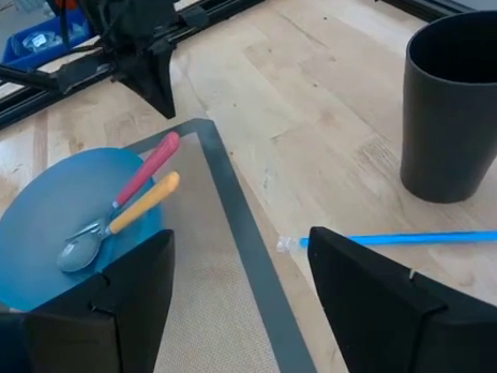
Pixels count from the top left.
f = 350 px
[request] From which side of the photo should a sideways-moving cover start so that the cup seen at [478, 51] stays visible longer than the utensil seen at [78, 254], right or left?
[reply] Left.
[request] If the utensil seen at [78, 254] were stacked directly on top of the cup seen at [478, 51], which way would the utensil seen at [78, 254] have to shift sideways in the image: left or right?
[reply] Right.
